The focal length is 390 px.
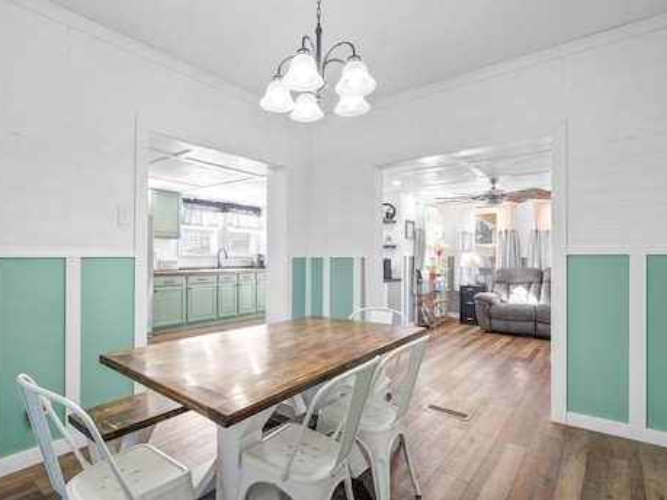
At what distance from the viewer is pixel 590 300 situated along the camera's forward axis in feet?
8.94

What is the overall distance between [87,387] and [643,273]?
3532 millimetres

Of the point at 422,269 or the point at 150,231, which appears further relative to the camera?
the point at 422,269

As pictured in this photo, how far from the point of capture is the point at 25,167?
2.04 m

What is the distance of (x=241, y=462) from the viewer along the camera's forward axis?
1.41 meters

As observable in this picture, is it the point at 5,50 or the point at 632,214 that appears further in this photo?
the point at 632,214

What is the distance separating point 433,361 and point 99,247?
3474mm

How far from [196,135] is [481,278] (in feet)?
19.1

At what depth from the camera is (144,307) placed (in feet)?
8.48

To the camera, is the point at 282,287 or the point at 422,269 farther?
the point at 422,269

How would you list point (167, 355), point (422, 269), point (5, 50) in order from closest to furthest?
1. point (167, 355)
2. point (5, 50)
3. point (422, 269)

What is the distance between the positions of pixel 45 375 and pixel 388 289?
182 inches

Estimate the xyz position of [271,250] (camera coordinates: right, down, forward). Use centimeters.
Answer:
(-65, 1, 386)

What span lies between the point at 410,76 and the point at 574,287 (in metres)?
1.99

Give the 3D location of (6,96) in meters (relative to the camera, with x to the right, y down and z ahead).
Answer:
(-1.78, -0.83, 1.97)

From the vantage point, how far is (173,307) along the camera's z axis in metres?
5.72

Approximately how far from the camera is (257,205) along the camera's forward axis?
807 cm

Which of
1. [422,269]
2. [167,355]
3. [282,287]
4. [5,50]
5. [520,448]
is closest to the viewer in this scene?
[167,355]

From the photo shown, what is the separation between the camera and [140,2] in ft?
7.09

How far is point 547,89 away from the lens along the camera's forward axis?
285 centimetres

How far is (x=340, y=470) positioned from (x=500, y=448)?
58.6 inches

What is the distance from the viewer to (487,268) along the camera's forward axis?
740 centimetres

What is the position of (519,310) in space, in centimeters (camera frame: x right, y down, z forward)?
(261, 86, 568)
